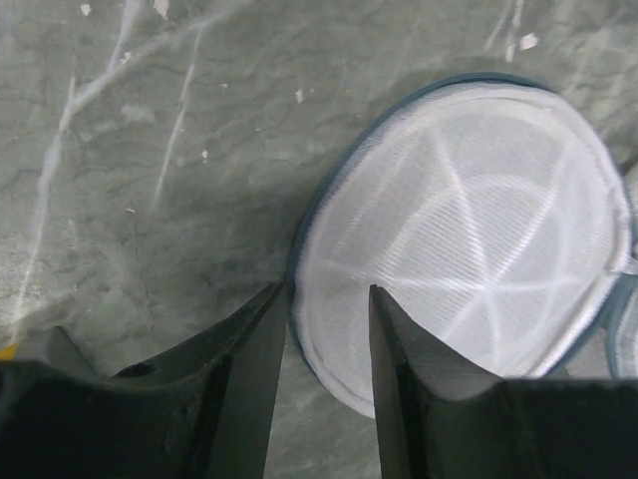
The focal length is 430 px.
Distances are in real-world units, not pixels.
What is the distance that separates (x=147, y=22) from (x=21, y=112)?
43mm

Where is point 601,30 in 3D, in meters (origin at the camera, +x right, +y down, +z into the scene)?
(0.131, -0.097, 0.190)

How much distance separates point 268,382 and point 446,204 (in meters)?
0.091

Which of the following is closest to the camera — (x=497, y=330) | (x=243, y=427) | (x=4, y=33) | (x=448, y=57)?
(x=243, y=427)

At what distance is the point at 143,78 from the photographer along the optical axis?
131 millimetres

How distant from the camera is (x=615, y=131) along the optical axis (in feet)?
0.704

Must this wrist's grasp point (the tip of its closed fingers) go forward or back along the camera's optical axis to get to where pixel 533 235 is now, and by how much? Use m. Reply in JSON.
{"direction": "forward", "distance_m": 0.024}

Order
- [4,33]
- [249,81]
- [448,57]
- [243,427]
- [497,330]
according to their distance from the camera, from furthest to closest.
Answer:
[497,330] → [448,57] → [249,81] → [4,33] → [243,427]

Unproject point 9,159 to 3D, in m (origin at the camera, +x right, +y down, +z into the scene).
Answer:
(-0.087, -0.023, 0.126)

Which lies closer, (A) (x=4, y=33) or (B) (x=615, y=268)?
(A) (x=4, y=33)

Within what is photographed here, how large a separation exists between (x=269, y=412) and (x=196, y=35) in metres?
0.114

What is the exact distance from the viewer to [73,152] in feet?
0.429

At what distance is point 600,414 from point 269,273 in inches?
5.61

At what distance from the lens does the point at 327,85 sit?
0.499ft

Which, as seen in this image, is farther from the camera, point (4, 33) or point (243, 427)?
point (4, 33)

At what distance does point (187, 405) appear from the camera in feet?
0.193

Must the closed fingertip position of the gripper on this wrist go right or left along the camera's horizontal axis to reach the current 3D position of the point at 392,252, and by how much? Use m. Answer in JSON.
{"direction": "right", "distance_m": 0.025}

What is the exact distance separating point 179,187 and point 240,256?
0.033m

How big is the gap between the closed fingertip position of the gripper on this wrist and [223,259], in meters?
0.040

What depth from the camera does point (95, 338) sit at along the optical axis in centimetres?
15.1

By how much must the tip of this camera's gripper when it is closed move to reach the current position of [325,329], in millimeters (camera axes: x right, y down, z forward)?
(0, 18, 24)

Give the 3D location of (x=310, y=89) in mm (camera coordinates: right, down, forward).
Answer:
(-3, -52, 150)

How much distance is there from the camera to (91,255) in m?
0.142

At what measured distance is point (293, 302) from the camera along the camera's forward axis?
17.0cm

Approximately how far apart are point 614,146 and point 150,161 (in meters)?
0.226

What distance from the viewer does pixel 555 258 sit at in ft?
0.601

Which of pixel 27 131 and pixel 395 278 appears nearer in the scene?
pixel 27 131
